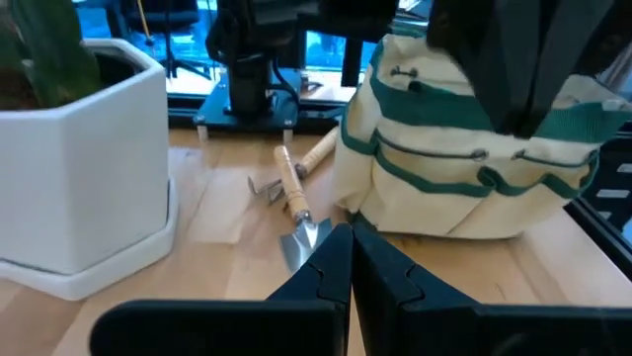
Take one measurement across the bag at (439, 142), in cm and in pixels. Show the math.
Physical size: about 17.5 cm
Endpoints: (341, 119), (591, 179)
Apparent size = sqrt((591 - 341)^2 + (179 - 119)^2) = 257 px
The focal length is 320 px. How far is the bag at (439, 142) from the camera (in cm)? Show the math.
Distance from the camera = focal length * physical size / apparent size = 320 * 17.5 / 257 = 21.8 cm
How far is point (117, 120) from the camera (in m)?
0.176
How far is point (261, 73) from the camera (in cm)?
38.4
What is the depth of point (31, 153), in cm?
15.3
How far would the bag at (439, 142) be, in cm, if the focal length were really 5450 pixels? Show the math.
Distance from the camera = focal length * physical size / apparent size = 5450 * 17.5 / 257 = 371.1 cm
